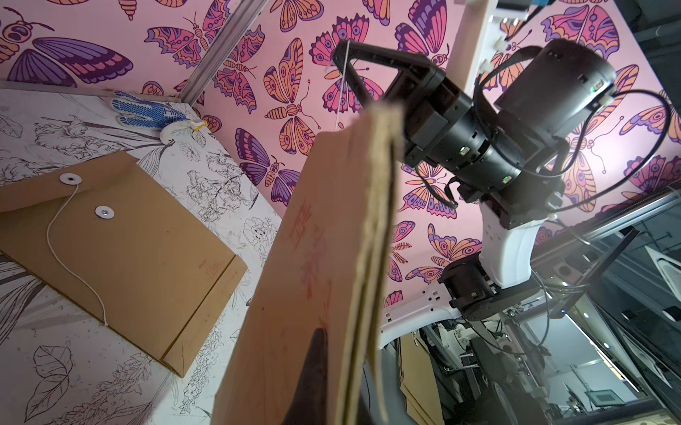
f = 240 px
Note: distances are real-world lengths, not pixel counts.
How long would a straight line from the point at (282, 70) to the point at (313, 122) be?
About 15.8 centimetres
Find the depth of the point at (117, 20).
About 46.0 centimetres
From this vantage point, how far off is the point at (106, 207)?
About 39.9 centimetres
